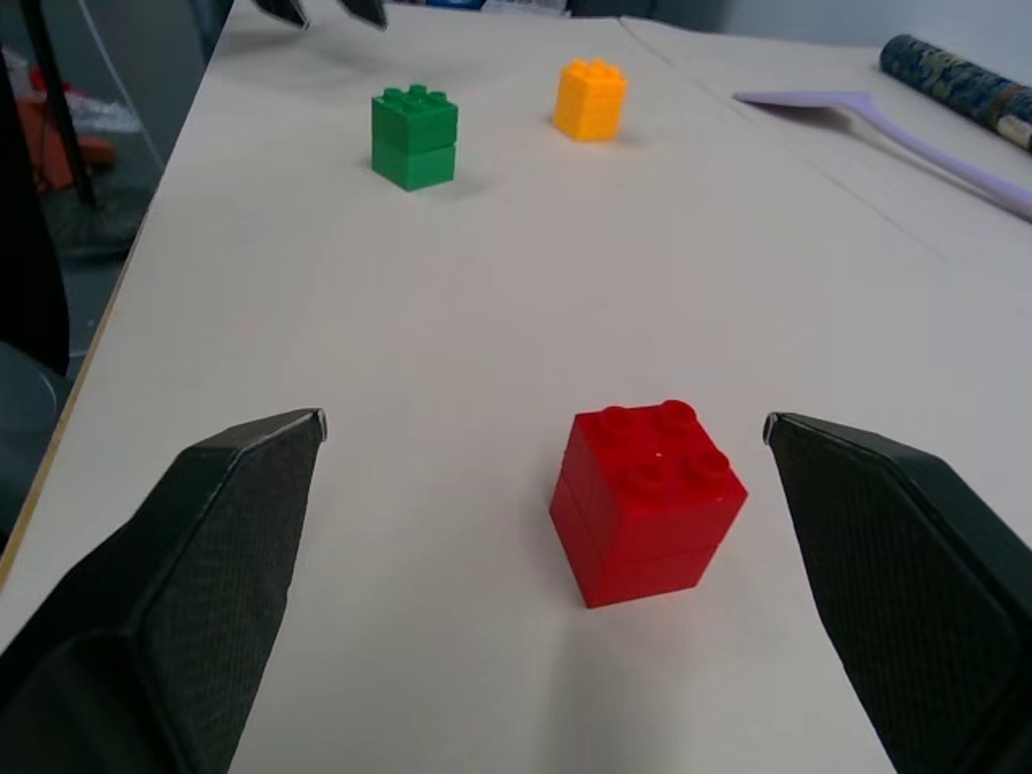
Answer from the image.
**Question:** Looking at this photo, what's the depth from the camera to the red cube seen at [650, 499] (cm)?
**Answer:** 13.9 centimetres

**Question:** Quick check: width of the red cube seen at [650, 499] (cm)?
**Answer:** 5.0 centimetres

